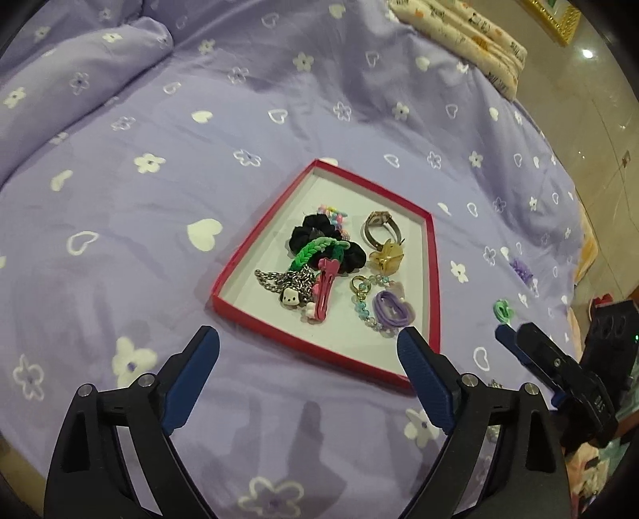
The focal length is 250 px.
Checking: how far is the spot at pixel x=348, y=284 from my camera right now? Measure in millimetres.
The spot at pixel x=348, y=284 sits about 263 mm away.
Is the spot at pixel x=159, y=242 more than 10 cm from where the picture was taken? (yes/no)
yes
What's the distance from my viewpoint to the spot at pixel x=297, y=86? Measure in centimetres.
41.1 cm.
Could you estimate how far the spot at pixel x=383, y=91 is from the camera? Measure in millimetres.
About 424 mm from the camera.
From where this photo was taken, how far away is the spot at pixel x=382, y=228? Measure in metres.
Depth: 0.347 m.
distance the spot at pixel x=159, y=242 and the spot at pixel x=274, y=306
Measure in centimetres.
13.1 cm or so.
